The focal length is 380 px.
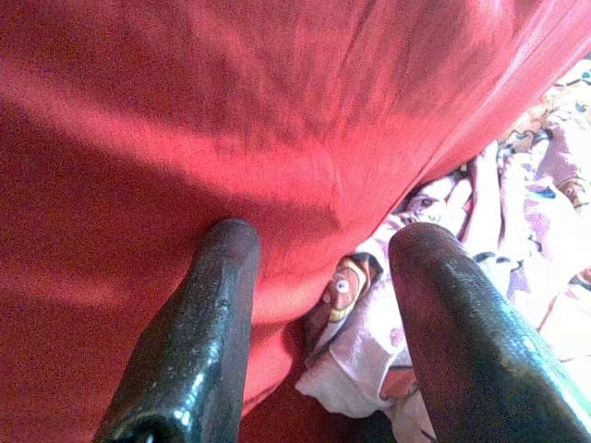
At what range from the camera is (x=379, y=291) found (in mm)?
380

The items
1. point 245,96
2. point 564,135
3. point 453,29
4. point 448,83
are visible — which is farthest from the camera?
point 564,135

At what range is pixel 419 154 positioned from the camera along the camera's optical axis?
176 millimetres

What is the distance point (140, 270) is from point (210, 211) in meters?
0.027

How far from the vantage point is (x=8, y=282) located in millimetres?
85

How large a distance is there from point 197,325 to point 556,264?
1.827 feet

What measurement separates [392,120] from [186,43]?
0.077 meters

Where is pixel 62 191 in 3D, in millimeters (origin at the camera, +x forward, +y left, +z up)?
(77, 49, 6)

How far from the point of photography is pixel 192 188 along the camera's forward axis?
0.294 feet

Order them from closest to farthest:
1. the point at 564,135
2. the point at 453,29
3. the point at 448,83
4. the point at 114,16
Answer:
the point at 114,16
the point at 453,29
the point at 448,83
the point at 564,135

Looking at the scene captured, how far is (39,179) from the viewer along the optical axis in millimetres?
73

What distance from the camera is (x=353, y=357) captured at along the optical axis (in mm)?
357

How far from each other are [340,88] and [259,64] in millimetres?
27

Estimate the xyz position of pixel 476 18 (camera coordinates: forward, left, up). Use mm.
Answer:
(107, -53, 59)

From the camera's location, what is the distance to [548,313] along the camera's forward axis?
40.4 centimetres

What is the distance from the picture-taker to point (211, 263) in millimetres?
86

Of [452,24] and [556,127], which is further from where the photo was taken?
[556,127]

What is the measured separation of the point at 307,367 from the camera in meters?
0.368

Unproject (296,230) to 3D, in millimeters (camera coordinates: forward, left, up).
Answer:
(130, 0, -4)

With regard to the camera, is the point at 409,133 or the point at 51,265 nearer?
the point at 51,265

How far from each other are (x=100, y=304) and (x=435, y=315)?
88 mm

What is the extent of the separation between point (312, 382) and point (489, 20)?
34.2cm

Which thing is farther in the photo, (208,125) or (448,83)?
(448,83)
